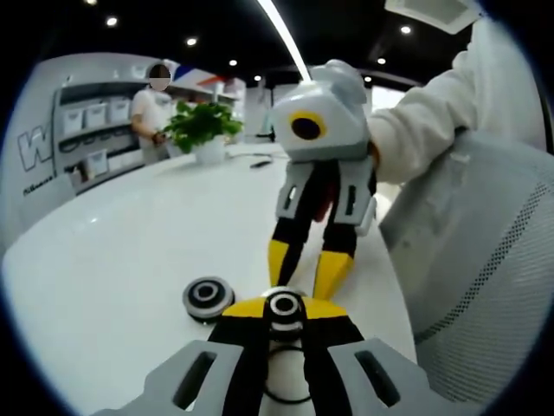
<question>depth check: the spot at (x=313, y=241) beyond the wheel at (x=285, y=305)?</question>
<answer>yes</answer>
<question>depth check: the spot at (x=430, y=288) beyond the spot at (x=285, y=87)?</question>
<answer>no</answer>
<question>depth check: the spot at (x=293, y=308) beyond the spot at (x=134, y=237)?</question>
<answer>no</answer>
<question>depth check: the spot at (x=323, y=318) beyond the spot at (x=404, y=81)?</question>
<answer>no</answer>
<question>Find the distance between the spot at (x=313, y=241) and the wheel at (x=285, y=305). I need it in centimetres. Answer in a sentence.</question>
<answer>I'd say 12.3 cm.</answer>
